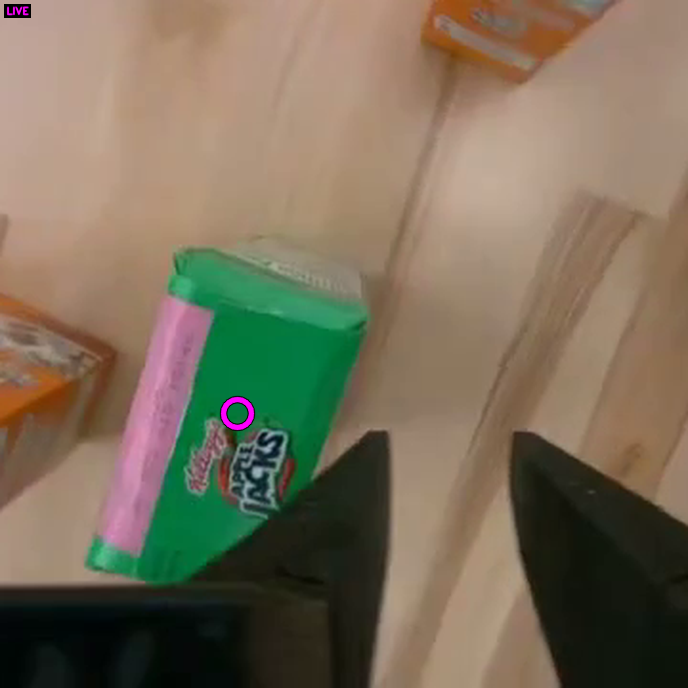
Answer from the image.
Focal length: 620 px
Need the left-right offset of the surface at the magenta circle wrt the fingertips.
4.1 cm left
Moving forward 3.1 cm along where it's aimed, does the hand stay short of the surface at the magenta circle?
no
